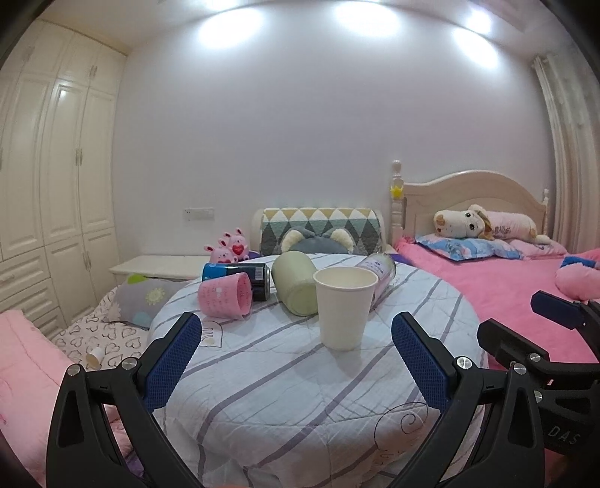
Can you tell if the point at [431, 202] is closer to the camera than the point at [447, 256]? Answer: nope
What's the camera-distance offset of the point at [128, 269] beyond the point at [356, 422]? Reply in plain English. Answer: The depth of the point at [128, 269] exceeds that of the point at [356, 422] by 111.7 centimeters.
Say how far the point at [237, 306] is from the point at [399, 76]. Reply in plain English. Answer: The distance of the point at [237, 306] from the point at [399, 76] is about 163.2 centimeters.
